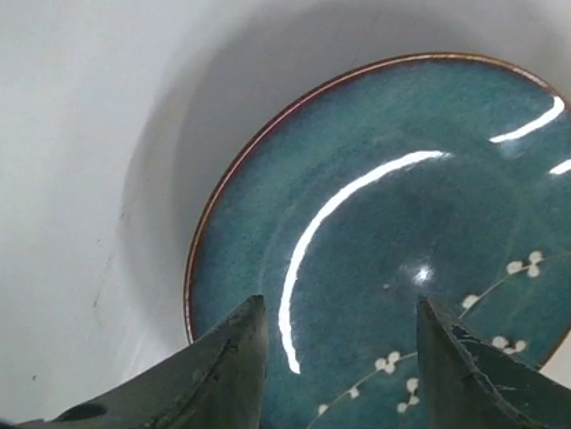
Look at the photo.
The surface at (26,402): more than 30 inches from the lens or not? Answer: no
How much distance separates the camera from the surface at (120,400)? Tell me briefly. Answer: Roughly 3.2 inches.
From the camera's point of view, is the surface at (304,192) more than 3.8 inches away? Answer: yes
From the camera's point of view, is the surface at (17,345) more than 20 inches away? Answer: no
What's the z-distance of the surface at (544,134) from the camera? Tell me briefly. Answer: I'd say 9.4 inches.
